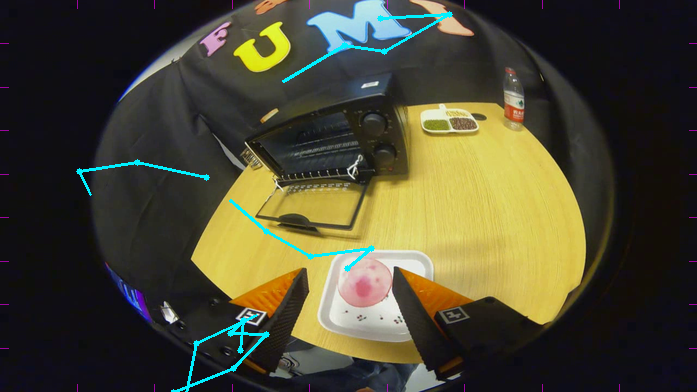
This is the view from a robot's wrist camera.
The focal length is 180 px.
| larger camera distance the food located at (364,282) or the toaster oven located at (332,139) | the toaster oven |
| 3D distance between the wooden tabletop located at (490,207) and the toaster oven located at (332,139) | 421 mm |
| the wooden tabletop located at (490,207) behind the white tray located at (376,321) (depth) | 35 mm |
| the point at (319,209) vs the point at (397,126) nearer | the point at (397,126) |
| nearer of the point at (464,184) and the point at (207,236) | the point at (464,184) |
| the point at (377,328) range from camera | 184 mm |
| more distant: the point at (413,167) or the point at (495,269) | the point at (413,167) |
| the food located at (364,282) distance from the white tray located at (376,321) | 71 mm |
